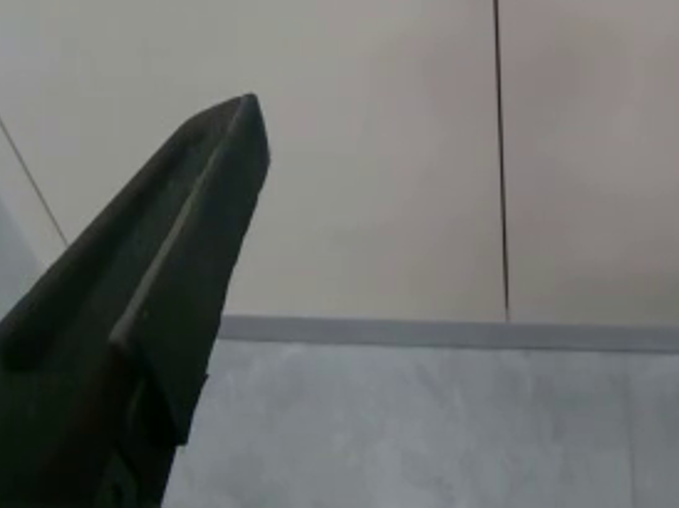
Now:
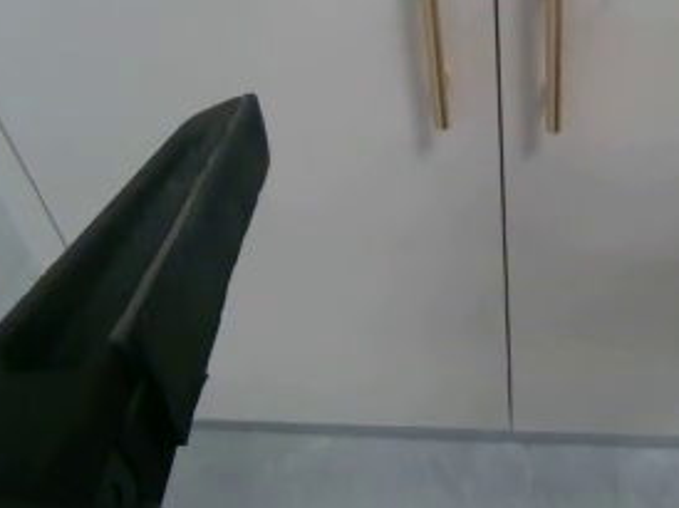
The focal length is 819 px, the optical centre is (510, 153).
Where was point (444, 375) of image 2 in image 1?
[430, 247]
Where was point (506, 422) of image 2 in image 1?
[502, 315]
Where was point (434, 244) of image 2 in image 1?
[414, 59]
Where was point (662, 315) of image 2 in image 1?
out of view
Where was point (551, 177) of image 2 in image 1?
out of view
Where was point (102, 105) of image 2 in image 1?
out of view
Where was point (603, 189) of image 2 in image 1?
out of view
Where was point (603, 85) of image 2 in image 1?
out of view
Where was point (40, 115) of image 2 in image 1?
out of view
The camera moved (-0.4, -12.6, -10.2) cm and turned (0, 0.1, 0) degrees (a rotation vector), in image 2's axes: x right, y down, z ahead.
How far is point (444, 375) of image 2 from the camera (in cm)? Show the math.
Same point in image 1: (430, 247)
Lens distortion: small
Without the rotation = (430, 247) rotated by (0, -0.1, 0) degrees = (429, 247)
Disparity in y = 247 - 375 = -128 px
Pixels from centre = 247 - 153 = 94 px
Depth = (focal length * move down - pixels from centre * move ahead) / disparity = (819 * (-12.6) - 94 * (-10.2)) / (-128) = (-10319.4 - (-958.8)) / (-128) = -9360.6 / (-128) = 73.1 cm
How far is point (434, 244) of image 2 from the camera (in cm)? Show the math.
Same point in image 1: (414, 59)
Lens distortion: small
Without the rotation = (414, 59) rotated by (0, -0.1, 0) degrees = (413, 59)
Disparity in y = 59 - 244 = -185 px
Pixels from centre = 59 - 153 = -94 px
Depth = (focal length * move down - pixels from centre * move ahead) / disparity = (819 * (-12.6) - (-94) * (-10.2)) / (-185) = (-10319.4 - 958.8) / (-185) = -11278.2 / (-185) = 61.0 cm
